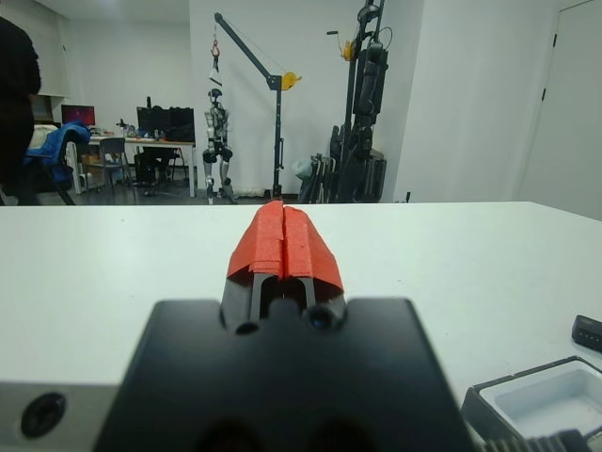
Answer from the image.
Who is nearer to the camera, the spot at (445, 193) or the spot at (49, 253)? Answer in a sentence.
Comparing how far the spot at (445, 193) and the spot at (49, 253) are from the camera, the nearer is the spot at (49, 253).
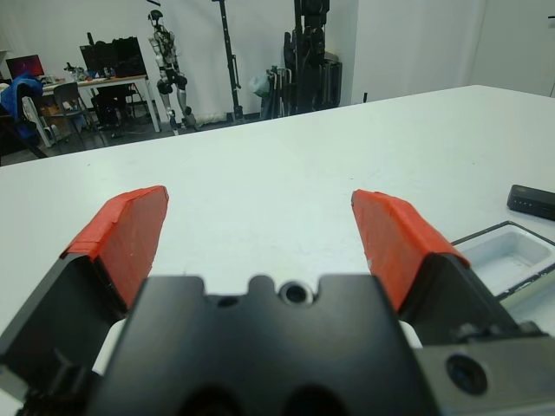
Who is nearer to the camera, the spot at (448, 33) or the spot at (238, 30)? Answer in a sentence.
Comparing how far the spot at (448, 33) and the spot at (238, 30) are from the camera, the nearer is the spot at (448, 33).
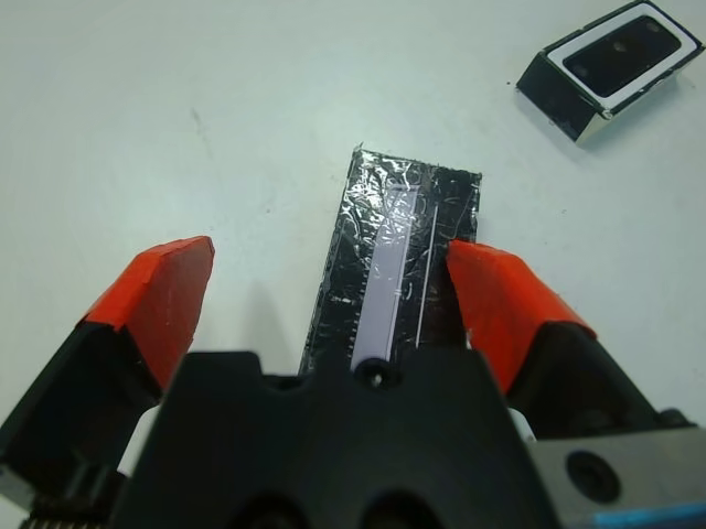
Who is nearer to the camera, the spot at (167, 499) or the spot at (95, 194)? Answer in a sentence.
Comparing how far the spot at (167, 499) and the spot at (95, 194) are from the camera, the nearer is the spot at (167, 499).
